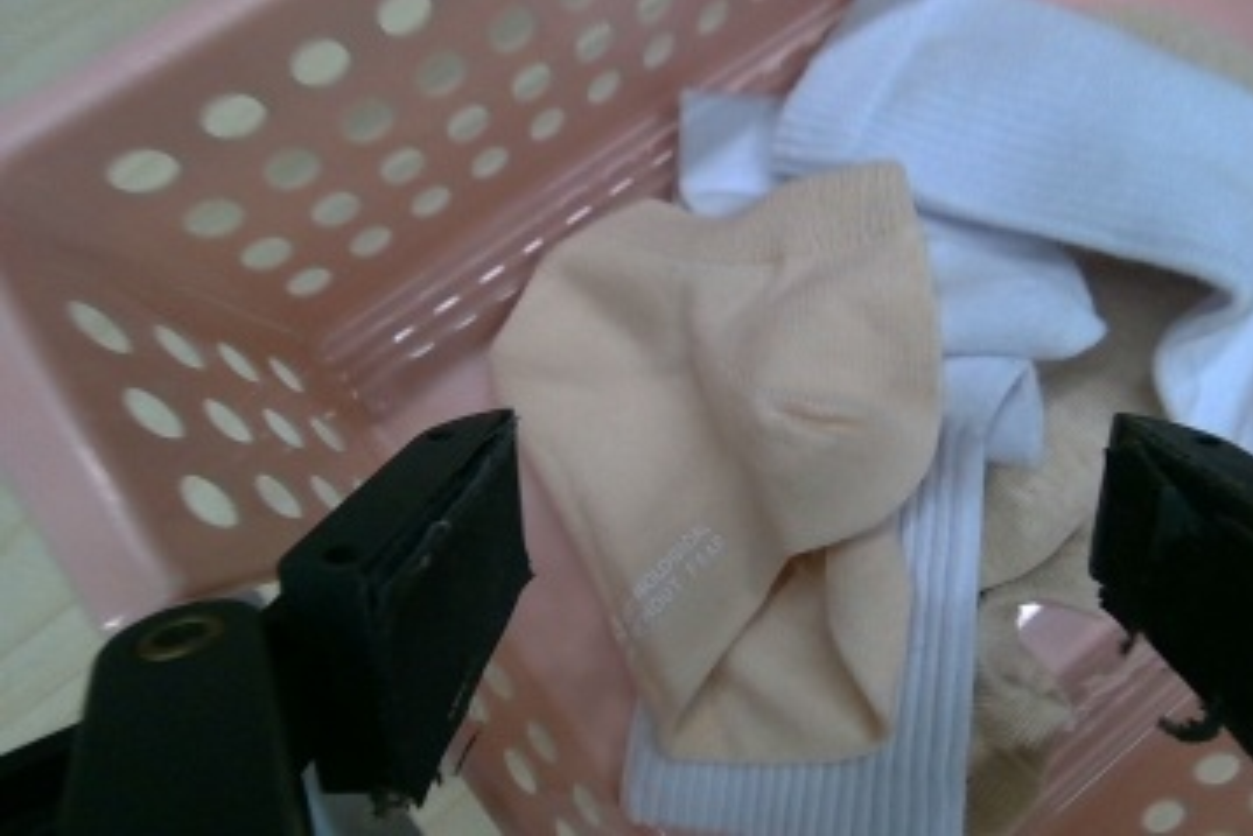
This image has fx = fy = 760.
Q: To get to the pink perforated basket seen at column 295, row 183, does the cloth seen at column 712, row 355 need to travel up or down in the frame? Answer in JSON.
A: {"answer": "up"}
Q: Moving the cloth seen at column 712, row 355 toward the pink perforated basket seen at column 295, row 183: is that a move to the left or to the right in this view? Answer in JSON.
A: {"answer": "left"}
